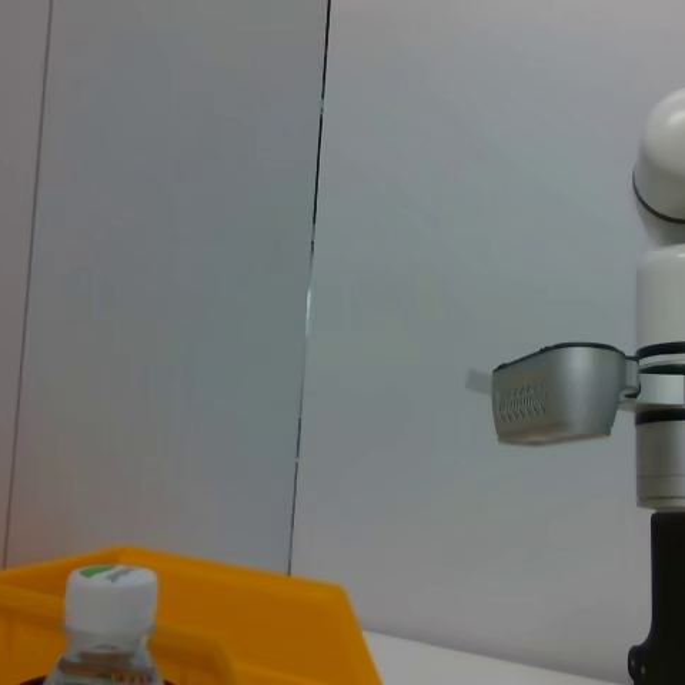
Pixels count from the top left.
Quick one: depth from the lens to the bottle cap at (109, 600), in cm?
I'd estimate 29.8 centimetres.
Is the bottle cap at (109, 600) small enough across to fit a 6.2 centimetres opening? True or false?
True.
